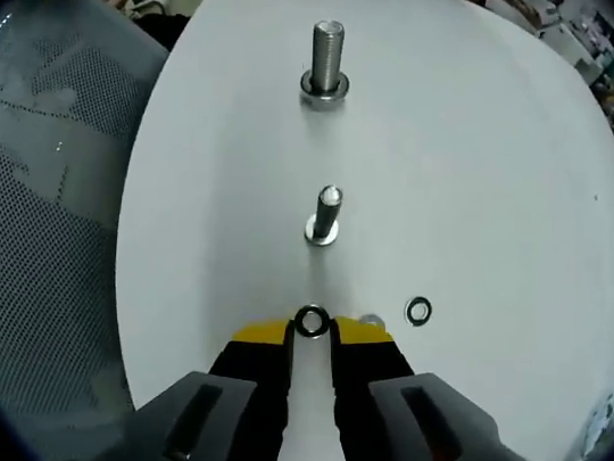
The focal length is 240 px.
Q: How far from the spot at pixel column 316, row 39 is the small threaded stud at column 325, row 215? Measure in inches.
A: 4 inches
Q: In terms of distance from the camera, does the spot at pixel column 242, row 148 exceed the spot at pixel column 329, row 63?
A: yes
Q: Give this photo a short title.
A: Gripper holding a small ring
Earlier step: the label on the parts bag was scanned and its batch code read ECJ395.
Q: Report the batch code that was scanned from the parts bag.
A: The batch code scanned from the parts bag was ECJ395.
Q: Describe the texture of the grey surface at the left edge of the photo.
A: mesh-like, with small dots
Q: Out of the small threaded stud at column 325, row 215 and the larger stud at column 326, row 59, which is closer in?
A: the small threaded stud
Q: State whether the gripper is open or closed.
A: The gripper is closed on a small ring.
